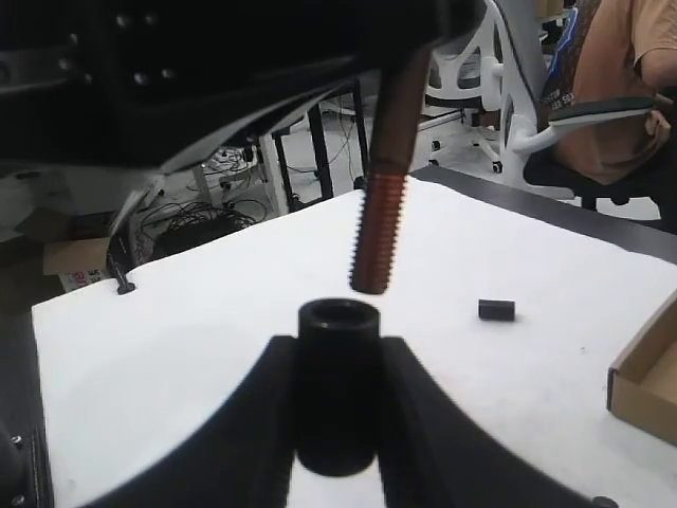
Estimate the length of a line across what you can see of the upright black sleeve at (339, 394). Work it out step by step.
True size ~ 3.6 cm
Opposite edges: (339, 298), (339, 476)
Size in pixels = 476 - 298 = 178 px
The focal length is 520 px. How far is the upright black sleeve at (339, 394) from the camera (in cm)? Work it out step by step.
Distance from the camera = focal length * true size / size in pixels = 520 * 3.6 / 178 = 10.5 cm
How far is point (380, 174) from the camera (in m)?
0.111
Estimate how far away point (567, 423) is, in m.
0.388
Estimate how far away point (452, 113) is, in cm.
371.3
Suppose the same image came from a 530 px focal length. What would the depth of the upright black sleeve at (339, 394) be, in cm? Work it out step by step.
Distance from the camera = focal length * true size / size in pixels = 530 * 3.6 / 178 = 10.7 cm
